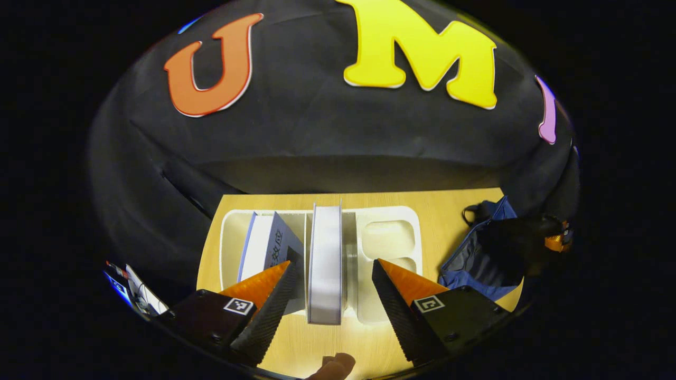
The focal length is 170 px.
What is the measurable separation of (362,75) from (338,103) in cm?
7.2

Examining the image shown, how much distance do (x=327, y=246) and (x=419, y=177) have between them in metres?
0.340

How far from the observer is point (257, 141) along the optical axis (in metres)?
0.319

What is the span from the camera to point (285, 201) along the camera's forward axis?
0.488 metres

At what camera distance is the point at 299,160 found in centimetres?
36.2

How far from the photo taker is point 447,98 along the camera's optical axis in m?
0.210

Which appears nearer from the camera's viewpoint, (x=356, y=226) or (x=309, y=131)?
(x=356, y=226)

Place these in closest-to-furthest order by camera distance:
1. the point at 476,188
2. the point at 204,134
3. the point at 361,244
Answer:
the point at 361,244 < the point at 204,134 < the point at 476,188

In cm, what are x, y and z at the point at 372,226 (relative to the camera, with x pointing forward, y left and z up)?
(24.7, -5.4, -5.8)

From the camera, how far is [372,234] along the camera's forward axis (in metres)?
0.242

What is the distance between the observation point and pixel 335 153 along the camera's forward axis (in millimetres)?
341

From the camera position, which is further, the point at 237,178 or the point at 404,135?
the point at 237,178

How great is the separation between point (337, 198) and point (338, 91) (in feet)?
1.070

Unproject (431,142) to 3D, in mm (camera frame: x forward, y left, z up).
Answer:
(295, -197, 120)

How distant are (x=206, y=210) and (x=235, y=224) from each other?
21.95 inches

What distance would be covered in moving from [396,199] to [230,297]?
466mm

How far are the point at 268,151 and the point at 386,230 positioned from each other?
0.998 ft

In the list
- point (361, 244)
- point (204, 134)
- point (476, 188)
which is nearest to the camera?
point (361, 244)

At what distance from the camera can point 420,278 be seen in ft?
0.311

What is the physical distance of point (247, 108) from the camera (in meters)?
0.254

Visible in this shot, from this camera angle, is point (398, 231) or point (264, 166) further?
point (264, 166)

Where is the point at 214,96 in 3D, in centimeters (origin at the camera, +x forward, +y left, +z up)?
(21.5, 25.3, 22.4)

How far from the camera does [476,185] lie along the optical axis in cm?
41.5
